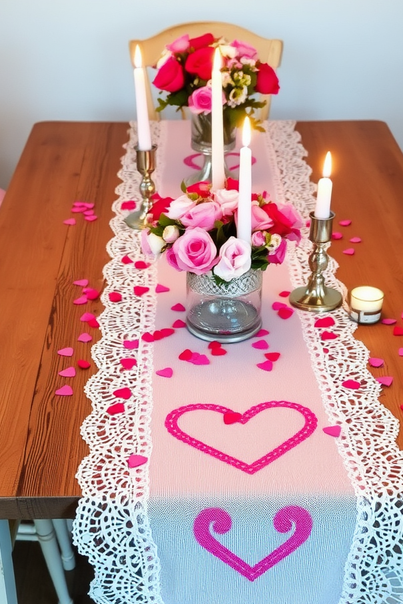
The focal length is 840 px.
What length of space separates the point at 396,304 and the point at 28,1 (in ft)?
6.91

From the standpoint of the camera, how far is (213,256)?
124 centimetres

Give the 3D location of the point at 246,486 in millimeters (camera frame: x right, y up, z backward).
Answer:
(56, -230, -1040)

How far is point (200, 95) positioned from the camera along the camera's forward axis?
174cm

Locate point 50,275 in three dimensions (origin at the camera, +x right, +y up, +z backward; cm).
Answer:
(-28, 5, -156)

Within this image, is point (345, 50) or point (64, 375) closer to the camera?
point (64, 375)

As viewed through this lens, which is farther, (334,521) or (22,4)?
(22,4)

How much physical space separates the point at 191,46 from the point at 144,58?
0.68m

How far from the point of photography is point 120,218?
178 centimetres

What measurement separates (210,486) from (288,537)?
0.37ft

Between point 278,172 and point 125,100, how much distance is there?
52.0 inches

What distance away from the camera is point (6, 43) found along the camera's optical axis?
3.07 metres

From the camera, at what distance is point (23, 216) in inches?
70.9

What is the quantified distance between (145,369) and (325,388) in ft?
0.89

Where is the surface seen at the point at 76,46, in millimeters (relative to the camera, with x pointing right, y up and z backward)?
(-454, 925, -3075)

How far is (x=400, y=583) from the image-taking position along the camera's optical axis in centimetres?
110

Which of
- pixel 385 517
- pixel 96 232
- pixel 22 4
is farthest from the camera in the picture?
pixel 22 4

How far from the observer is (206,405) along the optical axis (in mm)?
1189

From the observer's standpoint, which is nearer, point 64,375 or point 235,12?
point 64,375

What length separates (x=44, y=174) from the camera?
2024mm

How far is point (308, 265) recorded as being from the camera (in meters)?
1.55

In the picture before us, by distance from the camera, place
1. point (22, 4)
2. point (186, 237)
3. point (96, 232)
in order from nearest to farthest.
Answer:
point (186, 237), point (96, 232), point (22, 4)

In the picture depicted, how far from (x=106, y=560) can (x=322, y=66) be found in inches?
97.0
